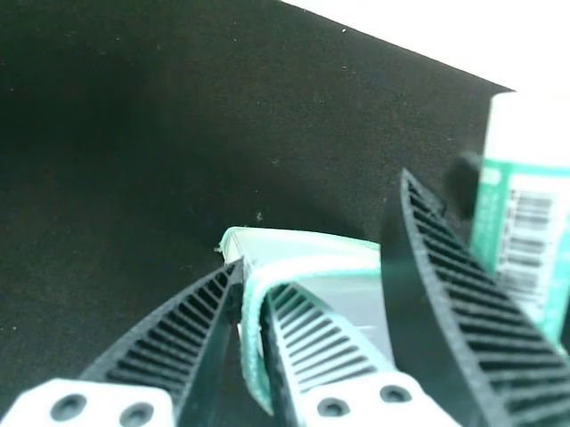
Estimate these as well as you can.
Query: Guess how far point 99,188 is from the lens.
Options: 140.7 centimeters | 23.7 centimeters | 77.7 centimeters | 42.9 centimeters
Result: 23.7 centimeters
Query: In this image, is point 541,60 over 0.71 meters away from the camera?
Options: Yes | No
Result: No
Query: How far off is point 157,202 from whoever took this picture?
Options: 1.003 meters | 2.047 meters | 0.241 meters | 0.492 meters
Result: 0.241 meters
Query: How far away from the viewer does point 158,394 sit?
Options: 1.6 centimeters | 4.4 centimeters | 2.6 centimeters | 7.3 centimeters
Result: 7.3 centimeters
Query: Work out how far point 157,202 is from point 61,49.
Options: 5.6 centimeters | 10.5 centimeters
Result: 10.5 centimeters
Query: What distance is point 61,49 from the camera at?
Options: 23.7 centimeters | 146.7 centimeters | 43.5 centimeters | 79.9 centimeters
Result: 23.7 centimeters
